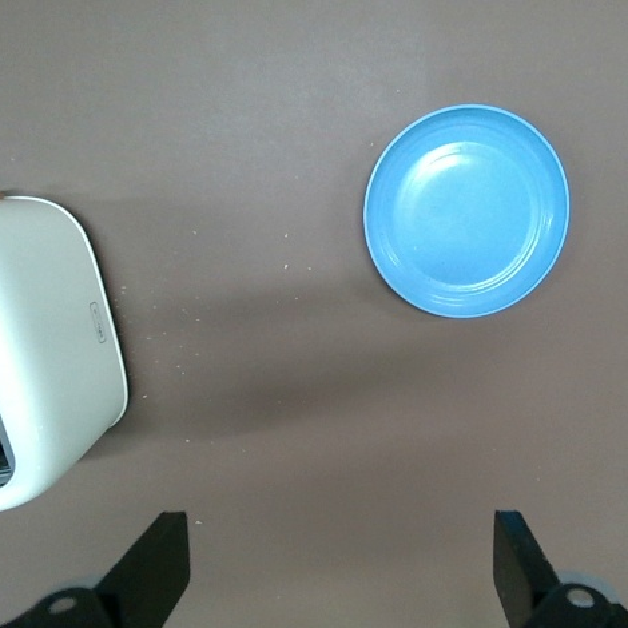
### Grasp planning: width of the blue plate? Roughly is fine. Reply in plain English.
Looks like 196 millimetres.

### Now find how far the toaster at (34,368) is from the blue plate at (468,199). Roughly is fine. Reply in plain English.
Estimated: 389 millimetres.

